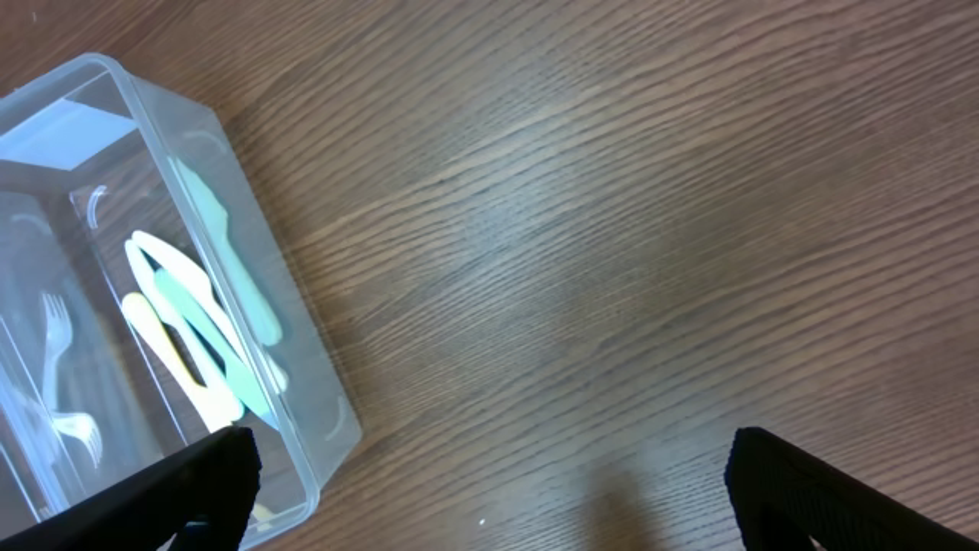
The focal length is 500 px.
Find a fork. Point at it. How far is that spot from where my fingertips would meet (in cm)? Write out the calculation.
Where the fingertips would meet: pixel (484, 455), depth ≈ 9.5 cm
Fork: pixel (55, 312), depth ≈ 43.8 cm
Ahead = object depth - fingertip depth = 43.8 - 9.5 = 34.3 cm
Right of the fingertips ≈ -38.3 cm
Down from the fingertips ≈ 0.0 cm
Straight-line distance = √(ahead² + right² + down²) = √(34.3² + (-38.3)² + 0.0²) = 51.4 cm
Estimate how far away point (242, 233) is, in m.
0.379
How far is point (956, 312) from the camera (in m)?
0.314
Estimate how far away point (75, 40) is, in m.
0.409
